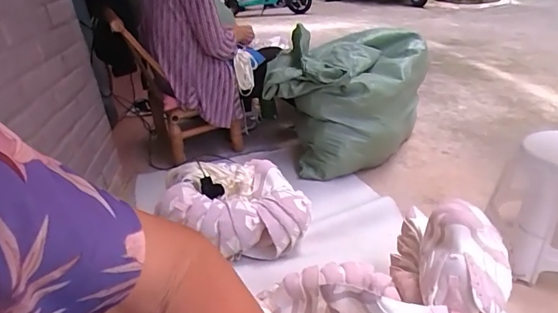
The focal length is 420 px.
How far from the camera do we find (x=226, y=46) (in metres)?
1.44

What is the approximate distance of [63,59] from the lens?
114.9 centimetres

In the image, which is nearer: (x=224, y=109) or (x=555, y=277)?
(x=555, y=277)

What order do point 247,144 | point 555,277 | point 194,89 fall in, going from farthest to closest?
point 247,144
point 194,89
point 555,277

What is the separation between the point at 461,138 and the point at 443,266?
1136 millimetres

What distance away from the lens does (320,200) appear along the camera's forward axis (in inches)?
55.34

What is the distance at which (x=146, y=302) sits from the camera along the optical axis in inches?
10.73

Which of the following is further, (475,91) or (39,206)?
(475,91)

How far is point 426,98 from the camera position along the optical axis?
2.19 meters

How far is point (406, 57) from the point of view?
1507 mm

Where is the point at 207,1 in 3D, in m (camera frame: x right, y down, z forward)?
(-0.230, -0.501, 1.342)

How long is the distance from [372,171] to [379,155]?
0.23 meters

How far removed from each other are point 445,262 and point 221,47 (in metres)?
1.02

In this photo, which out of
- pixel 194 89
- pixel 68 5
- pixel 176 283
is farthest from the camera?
pixel 194 89

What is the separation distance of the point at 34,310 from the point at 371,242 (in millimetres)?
1048

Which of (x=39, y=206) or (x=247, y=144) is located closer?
(x=39, y=206)

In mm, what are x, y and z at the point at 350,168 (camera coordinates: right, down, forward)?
(242, 40, 1407)

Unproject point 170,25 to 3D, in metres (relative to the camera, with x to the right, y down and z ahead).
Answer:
(-0.363, -0.438, 1.391)

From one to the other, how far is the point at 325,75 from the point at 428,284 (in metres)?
0.72

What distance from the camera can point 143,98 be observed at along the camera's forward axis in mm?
1869

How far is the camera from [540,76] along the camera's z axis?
2.48 meters

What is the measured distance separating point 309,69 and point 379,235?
54.9cm

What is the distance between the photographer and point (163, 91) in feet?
5.05
